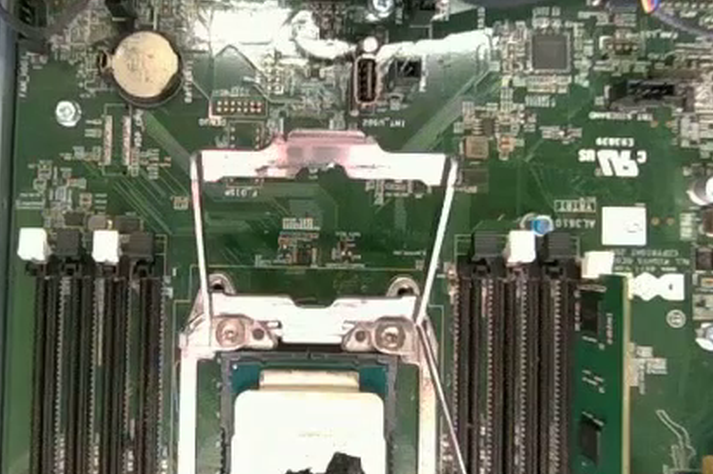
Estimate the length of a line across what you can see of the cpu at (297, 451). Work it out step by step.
Physical size ≈ 4.4 cm
Edges: (230, 451), (385, 451)
Apparent size = 385 − 230 = 155 px
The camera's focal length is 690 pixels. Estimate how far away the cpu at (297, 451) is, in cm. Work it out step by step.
Distance = focal length × physical size ÷ apparent size = 690 × 4.4 ÷ 155 = 19.6 cm
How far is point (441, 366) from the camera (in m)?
0.203
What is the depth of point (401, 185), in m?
0.205
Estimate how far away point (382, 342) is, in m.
0.199
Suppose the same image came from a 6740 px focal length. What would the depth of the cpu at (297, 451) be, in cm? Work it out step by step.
Distance = focal length × physical size ÷ apparent size = 6740 × 4.4 ÷ 155 = 191.3 cm
